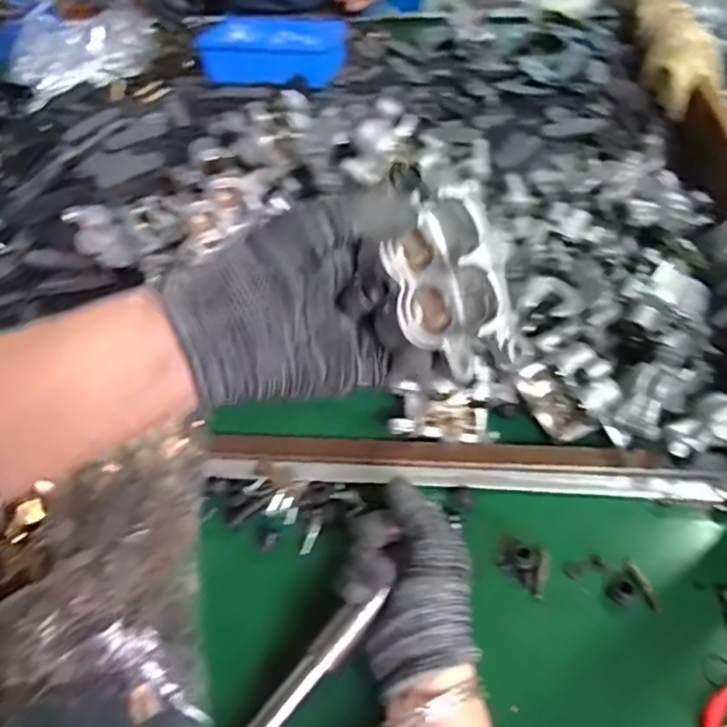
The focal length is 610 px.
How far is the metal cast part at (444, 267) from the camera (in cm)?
29.4
